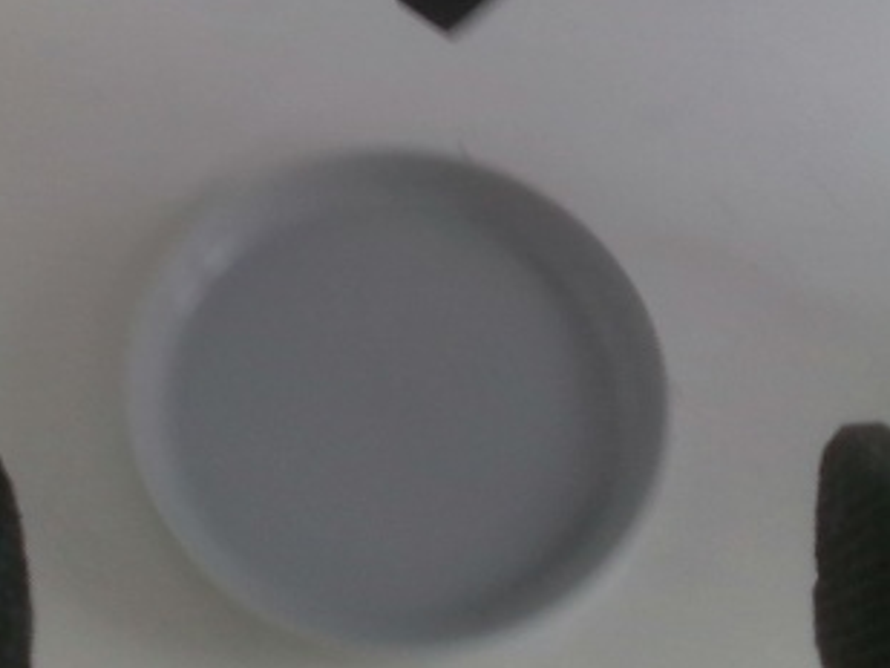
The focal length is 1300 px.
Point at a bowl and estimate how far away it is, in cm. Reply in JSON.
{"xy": [419, 467], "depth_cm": 46.0}
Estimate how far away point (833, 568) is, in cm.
11.4
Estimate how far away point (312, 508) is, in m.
0.45
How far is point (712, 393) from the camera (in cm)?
49.6
